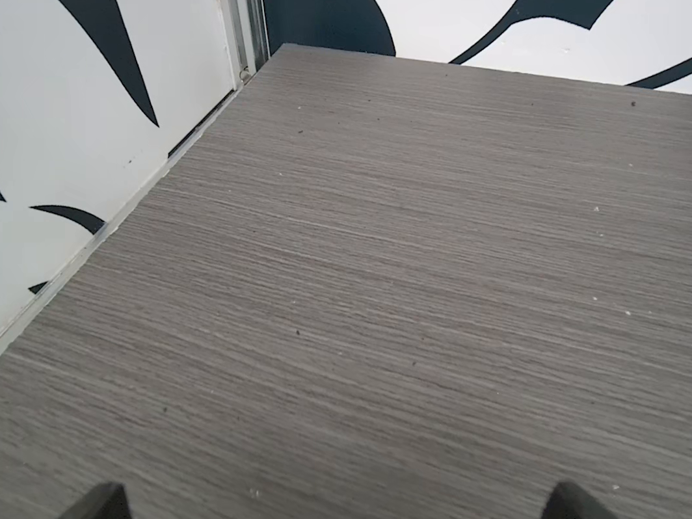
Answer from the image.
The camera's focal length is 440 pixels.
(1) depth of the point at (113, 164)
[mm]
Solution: 342mm.
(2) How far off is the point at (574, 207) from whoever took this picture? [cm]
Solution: 27.3cm.
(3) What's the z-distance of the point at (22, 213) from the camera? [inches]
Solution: 11.0in.
